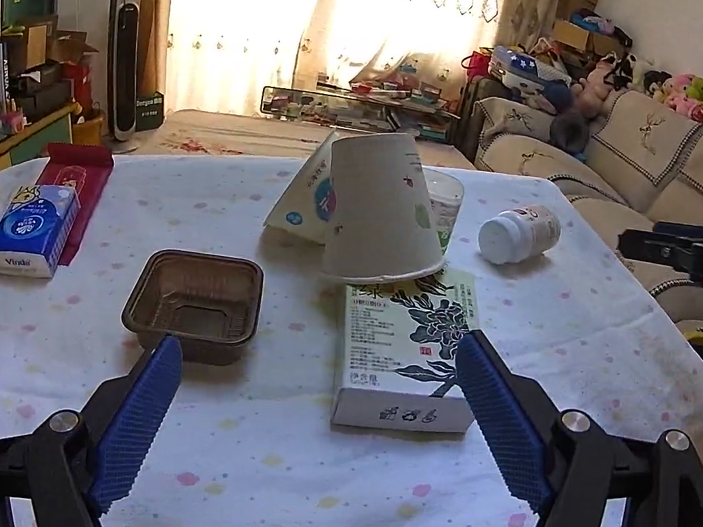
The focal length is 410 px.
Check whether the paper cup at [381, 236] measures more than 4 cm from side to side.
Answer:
yes
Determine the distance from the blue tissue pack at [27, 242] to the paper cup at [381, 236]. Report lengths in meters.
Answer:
0.228
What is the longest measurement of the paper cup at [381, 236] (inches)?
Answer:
3.4
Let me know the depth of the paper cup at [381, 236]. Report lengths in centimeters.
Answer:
22.7
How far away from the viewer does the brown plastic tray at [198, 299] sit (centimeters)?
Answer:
24.2
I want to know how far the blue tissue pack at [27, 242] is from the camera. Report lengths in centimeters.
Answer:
22.0
